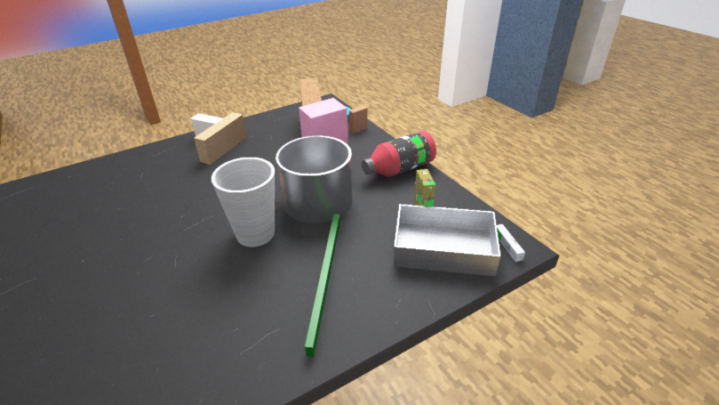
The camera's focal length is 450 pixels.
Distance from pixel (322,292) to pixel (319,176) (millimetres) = 196
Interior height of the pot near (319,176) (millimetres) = 99
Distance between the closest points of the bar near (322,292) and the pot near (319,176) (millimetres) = 9
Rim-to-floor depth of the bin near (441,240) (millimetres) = 40
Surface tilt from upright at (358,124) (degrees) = 0
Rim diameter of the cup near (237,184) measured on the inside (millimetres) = 89
